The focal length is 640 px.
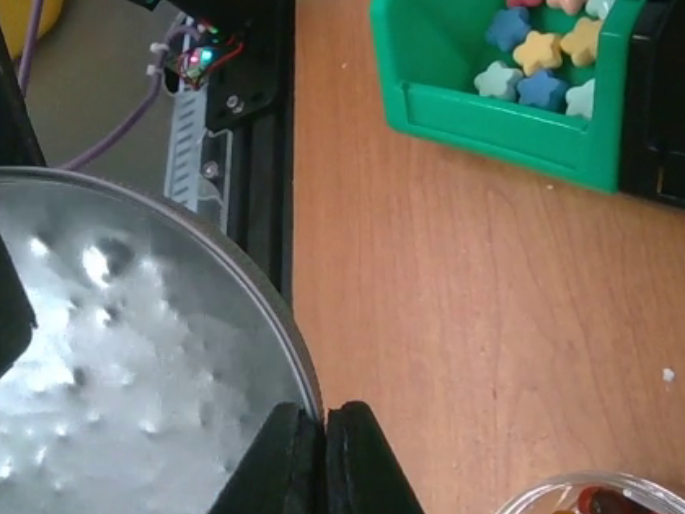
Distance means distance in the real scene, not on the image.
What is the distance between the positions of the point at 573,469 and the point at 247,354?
0.682 feet

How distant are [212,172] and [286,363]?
366mm

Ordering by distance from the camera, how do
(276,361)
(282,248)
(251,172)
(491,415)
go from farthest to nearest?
(251,172) → (282,248) → (491,415) → (276,361)

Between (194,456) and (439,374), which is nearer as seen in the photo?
(194,456)

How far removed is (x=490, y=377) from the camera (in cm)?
29.2

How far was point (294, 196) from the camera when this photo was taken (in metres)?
0.396

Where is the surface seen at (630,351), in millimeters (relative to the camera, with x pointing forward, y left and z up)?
(261, -115, -37)

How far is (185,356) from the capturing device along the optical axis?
0.101 metres

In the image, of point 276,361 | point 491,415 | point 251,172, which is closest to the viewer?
point 276,361

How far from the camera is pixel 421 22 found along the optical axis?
300 millimetres

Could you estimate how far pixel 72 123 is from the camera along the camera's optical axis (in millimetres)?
601

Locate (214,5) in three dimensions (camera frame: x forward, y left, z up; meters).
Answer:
(0.431, 0.089, 0.175)

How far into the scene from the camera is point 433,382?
0.308m

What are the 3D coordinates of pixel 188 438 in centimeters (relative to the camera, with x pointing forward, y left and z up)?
(10.3, 2.5, -2.9)

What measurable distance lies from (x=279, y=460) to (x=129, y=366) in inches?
1.53

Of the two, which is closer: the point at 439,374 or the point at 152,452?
the point at 152,452

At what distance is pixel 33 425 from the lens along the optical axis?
4.15 inches

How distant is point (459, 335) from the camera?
1.004 ft

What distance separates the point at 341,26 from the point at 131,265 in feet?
1.152

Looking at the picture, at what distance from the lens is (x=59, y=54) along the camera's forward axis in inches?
26.20

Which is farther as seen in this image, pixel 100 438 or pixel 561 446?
pixel 561 446

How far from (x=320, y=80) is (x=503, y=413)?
9.31 inches
